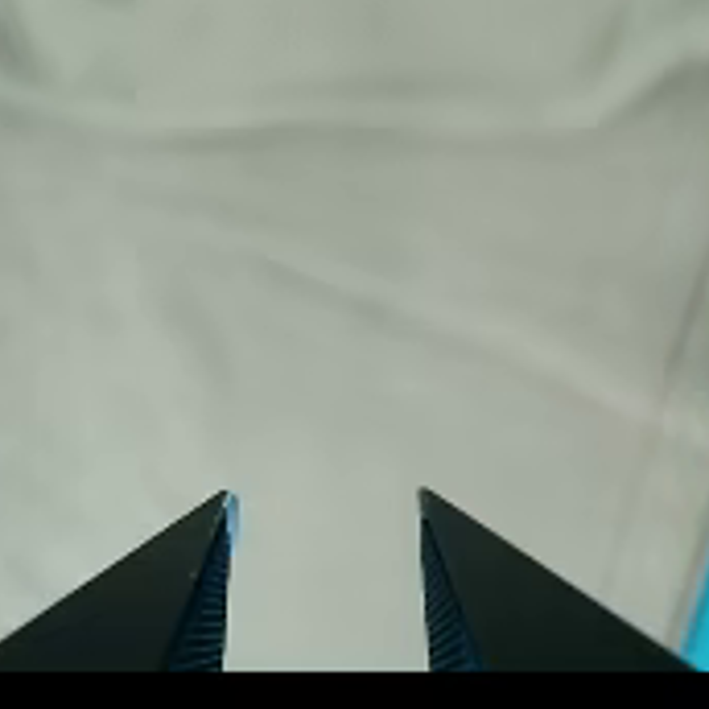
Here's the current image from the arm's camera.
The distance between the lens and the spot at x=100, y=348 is 315 mm.
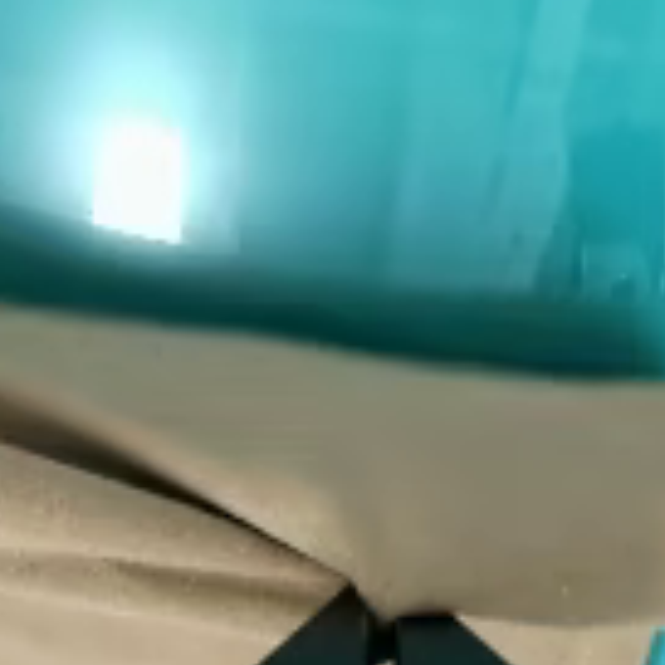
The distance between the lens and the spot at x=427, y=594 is 151 mm.
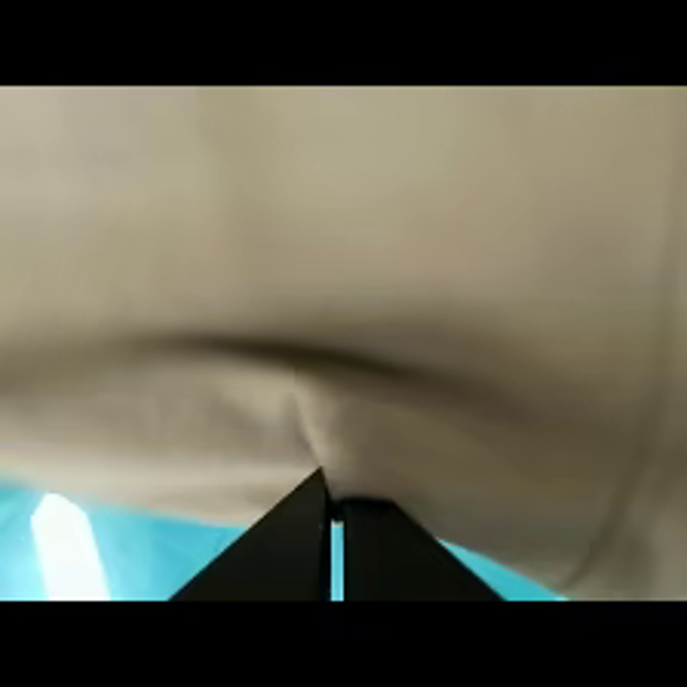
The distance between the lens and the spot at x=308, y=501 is 143 mm.
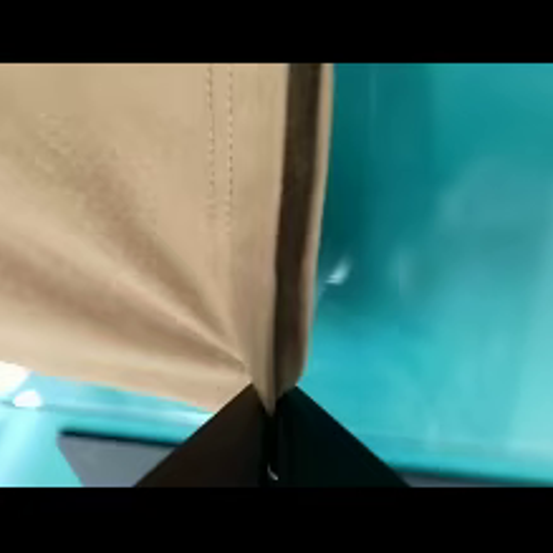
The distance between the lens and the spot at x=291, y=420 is 132 mm.
